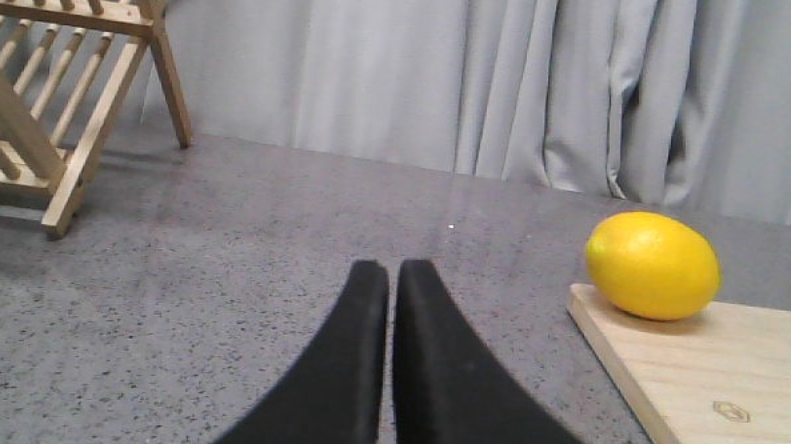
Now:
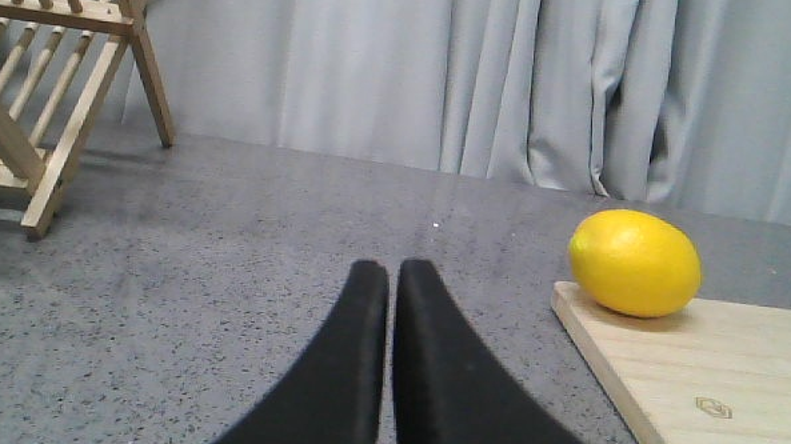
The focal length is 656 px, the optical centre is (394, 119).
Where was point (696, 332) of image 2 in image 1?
[714, 336]
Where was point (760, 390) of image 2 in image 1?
[780, 395]
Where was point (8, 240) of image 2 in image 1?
[29, 239]
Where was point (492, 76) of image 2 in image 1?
[509, 77]
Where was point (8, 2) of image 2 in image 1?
[31, 3]
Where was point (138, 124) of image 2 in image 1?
[156, 125]
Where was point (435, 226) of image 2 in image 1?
[450, 227]
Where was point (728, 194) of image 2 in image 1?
[749, 196]
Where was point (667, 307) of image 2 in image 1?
[685, 310]
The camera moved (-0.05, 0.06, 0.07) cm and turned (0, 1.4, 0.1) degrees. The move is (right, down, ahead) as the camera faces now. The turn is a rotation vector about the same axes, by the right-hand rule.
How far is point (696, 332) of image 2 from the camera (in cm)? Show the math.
In image 1: (714, 336)
Lens distortion: small
Corrected for the turn = (714, 336) rotated by (0, -1.4, -0.1) degrees = (695, 333)
Parallax in x = 695 - 696 = -1 px, too small to triangulate
Depth ≈ 41.1 cm
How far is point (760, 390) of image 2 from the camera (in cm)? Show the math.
In image 1: (780, 395)
Lens distortion: small
Corrected for the turn = (780, 395) rotated by (0, -1.4, -0.1) degrees = (759, 391)
Parallax in x = 759 - 760 = -1 px, too small to triangulate
Depth ≈ 35.2 cm
